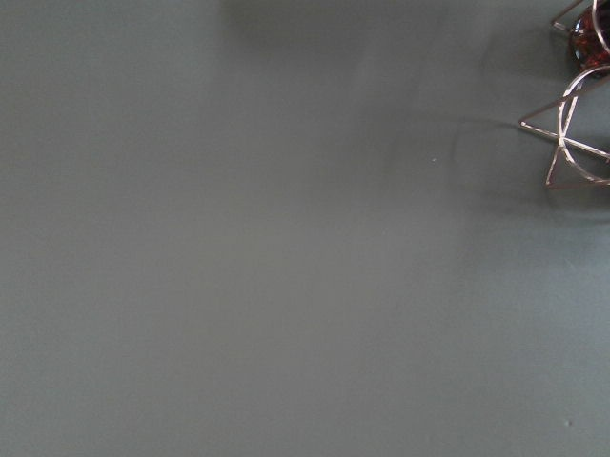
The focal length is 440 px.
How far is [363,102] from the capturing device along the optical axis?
1.221ft

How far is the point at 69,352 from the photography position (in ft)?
1.165

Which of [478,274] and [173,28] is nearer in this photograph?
[173,28]

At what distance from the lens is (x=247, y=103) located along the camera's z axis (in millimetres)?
364

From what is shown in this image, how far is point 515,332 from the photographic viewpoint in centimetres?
38.6

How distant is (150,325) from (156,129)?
6.26 inches

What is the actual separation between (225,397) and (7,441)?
0.581 feet

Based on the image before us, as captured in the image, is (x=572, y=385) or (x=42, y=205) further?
(x=572, y=385)

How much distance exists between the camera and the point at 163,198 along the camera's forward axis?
35.9 cm

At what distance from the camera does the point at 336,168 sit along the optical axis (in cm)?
37.1

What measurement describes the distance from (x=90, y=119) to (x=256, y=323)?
212 mm

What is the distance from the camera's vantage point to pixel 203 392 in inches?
14.35

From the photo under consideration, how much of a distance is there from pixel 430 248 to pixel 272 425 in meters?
0.199

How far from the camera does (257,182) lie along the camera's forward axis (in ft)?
1.199

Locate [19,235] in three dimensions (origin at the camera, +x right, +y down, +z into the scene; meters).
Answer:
(-0.226, 0.004, 0.350)

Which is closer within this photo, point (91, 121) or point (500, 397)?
point (91, 121)

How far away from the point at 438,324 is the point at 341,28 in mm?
264

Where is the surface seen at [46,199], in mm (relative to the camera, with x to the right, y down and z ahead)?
(-206, -25, 352)

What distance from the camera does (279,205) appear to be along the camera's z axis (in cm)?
36.7

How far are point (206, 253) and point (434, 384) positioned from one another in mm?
223

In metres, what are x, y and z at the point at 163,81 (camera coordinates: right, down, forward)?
(-0.115, -0.121, 0.358)
